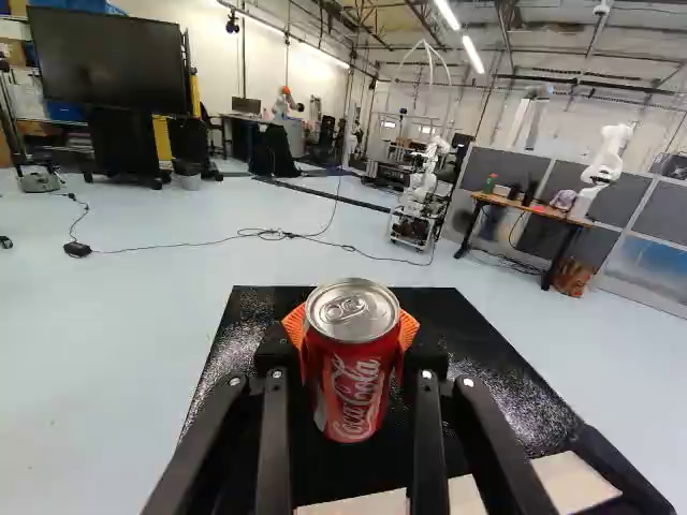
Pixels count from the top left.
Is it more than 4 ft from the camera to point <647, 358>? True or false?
true

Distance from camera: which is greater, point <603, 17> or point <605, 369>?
I think point <603, 17>.

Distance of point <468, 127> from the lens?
22.0 ft.

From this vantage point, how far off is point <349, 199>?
Looks like 15.1 ft.

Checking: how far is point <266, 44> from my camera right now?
19.5 ft.

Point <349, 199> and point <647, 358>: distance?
I'd say 13.3 ft.

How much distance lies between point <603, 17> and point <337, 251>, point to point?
I get 23.5 ft.

